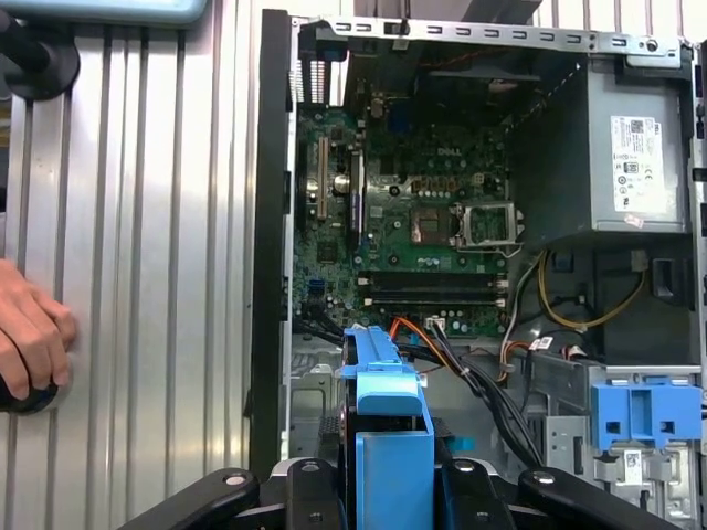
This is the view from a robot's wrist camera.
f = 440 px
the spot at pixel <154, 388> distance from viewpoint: 46cm
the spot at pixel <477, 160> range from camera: 48cm
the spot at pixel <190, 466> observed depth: 46cm
